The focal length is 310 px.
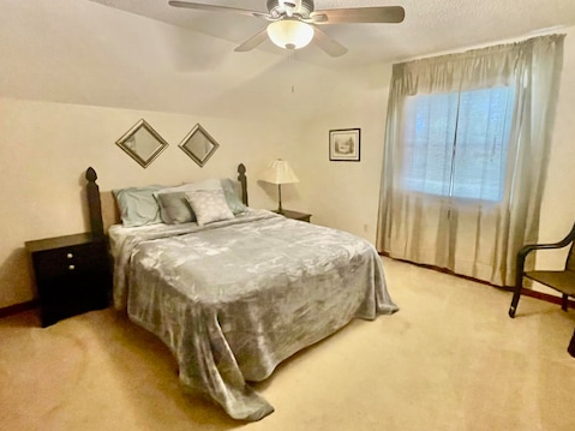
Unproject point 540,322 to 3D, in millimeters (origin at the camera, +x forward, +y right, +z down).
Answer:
(2298, 2012, 845)

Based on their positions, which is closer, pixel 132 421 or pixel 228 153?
pixel 132 421

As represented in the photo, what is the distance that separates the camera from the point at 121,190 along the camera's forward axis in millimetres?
3129

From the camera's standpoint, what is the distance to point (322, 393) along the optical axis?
1.79 metres

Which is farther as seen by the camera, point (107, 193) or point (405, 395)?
point (107, 193)

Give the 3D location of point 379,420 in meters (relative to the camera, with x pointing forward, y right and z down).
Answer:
(1.57, 0.48, 1.04)

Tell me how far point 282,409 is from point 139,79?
9.25 feet

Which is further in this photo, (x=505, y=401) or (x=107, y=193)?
(x=107, y=193)

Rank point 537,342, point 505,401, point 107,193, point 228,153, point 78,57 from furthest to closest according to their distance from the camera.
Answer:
point 228,153
point 107,193
point 78,57
point 537,342
point 505,401

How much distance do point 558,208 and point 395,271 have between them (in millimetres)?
1608

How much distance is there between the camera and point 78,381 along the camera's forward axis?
6.59 ft

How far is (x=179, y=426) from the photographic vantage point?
1641mm

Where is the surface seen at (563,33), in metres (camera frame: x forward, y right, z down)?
(2.25, 2.22, -1.46)

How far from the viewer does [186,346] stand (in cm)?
174

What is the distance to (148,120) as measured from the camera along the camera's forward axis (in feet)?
10.9

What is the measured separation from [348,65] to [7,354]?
3895 millimetres

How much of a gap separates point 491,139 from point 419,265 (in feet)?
5.07

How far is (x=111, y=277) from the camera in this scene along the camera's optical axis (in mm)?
2923

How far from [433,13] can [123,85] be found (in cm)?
261

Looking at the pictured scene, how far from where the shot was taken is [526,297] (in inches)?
107

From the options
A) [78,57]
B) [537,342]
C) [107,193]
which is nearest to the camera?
[537,342]

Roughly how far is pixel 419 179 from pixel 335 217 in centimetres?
140

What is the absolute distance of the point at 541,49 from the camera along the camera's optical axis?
2.33 meters
